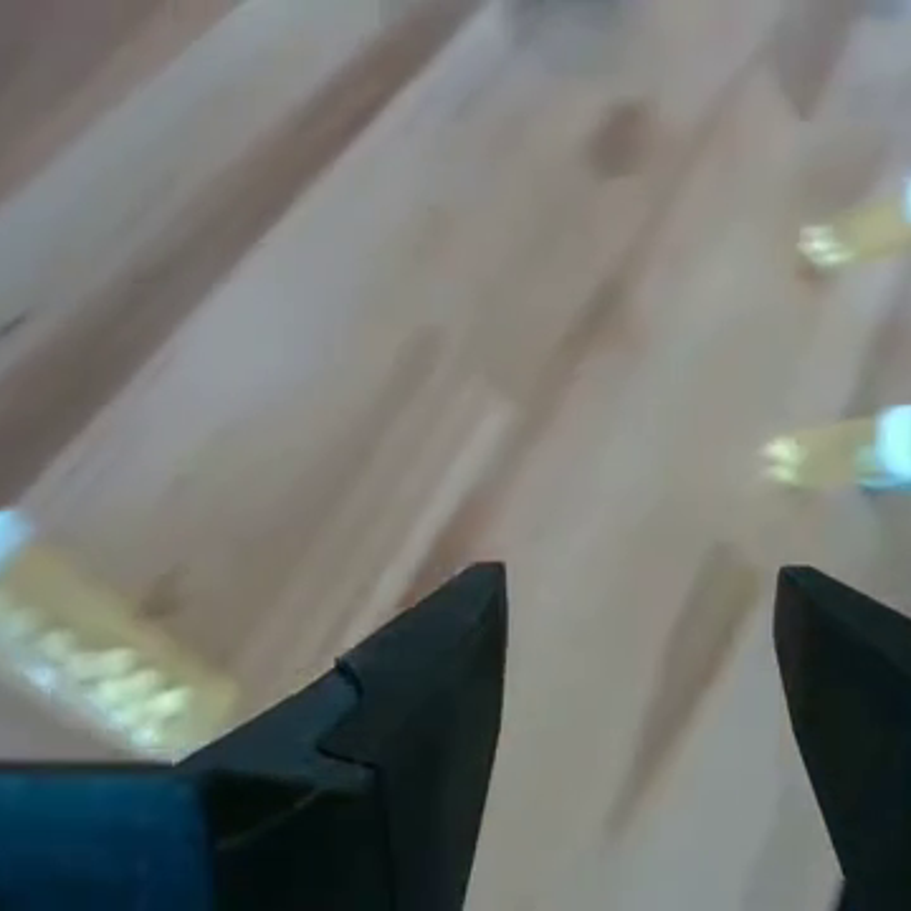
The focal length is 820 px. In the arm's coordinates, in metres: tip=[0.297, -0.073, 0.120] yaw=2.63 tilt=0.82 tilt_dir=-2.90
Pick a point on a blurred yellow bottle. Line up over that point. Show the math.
Blurred yellow bottle: at (46, 621)
Where the gripper would land: (296, 606)
Offset right in the image ≈ -0.058 m
Offset up in the image ≈ -0.004 m
Image right, in the arm's axes = (cos(yaw), sin(yaw)) = (cos(2.63), sin(2.63)) = (-0.872, 0.490)
Image up, in the arm's axes = (-sin(yaw), cos(yaw)) = (-0.490, -0.872)
Move = offset right · image right + offset up · image up = -0.058 · (-0.872, 0.490) + (-0.004) · (-0.490, -0.872) = (0.053, -0.025) m
Goal = tip + move = (0.297, -0.073) + (0.053, -0.025) = (0.350, -0.098) m
Distance to move = √(0.053² + (-0.025)²) = 0.059 m
Lined up before the move (within 0.02 m)? 0.059 ≥ 0.02, so no
